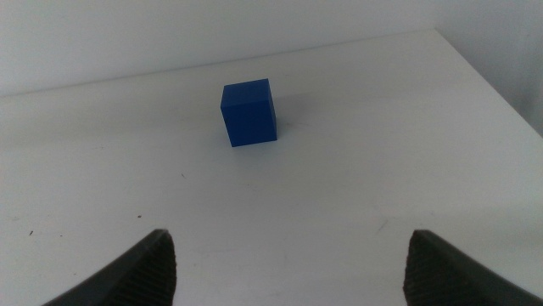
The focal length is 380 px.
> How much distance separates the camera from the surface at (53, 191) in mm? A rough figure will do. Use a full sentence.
The camera is separated from the surface at (53, 191) by 412 mm.
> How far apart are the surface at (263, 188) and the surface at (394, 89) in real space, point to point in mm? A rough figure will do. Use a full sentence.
The segment joining the surface at (263, 188) and the surface at (394, 89) has a length of 219 mm.
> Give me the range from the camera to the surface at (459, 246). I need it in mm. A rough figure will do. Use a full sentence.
Relative to the camera, the surface at (459, 246) sits at a depth of 269 mm.
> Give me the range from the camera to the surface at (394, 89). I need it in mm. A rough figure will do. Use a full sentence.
In camera coordinates, the surface at (394, 89) has a depth of 466 mm.
